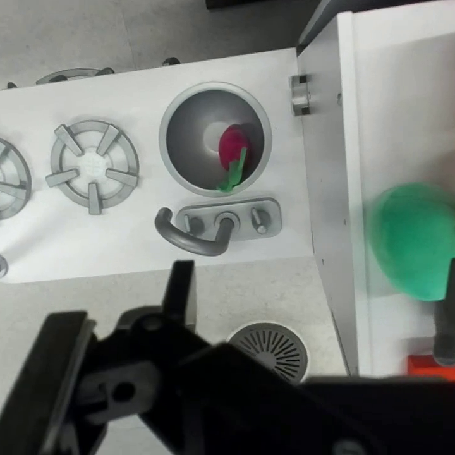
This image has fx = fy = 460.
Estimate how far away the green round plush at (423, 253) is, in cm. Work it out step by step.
Actual size ≈ 6.6 cm
Opposite edges: (412, 183), (431, 300)
Size in the image = √((431 - 412)² + (300 - 183)²) = 119 px
Distance from the camera = focal length · actual size / size in the image = 460 · 6.6 / 119 = 25.5 cm
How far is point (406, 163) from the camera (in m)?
0.287
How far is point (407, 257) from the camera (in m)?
0.249
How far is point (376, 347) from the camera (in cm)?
32.4
